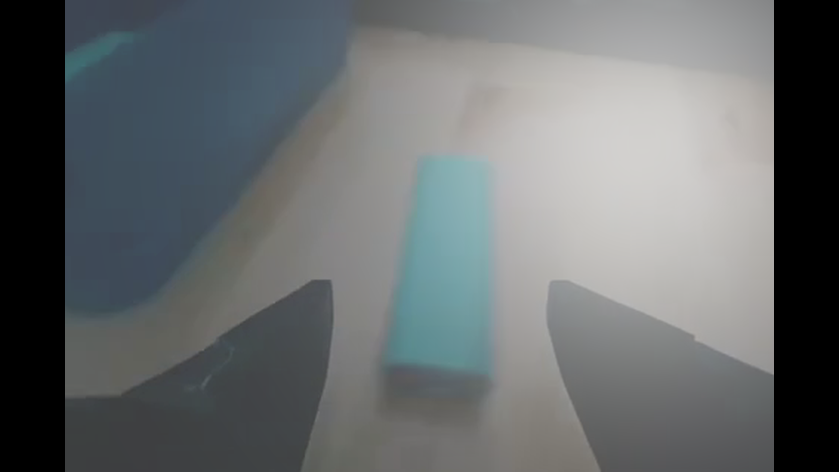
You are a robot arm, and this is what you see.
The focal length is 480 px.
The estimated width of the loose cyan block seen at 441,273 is 1.0 inches.
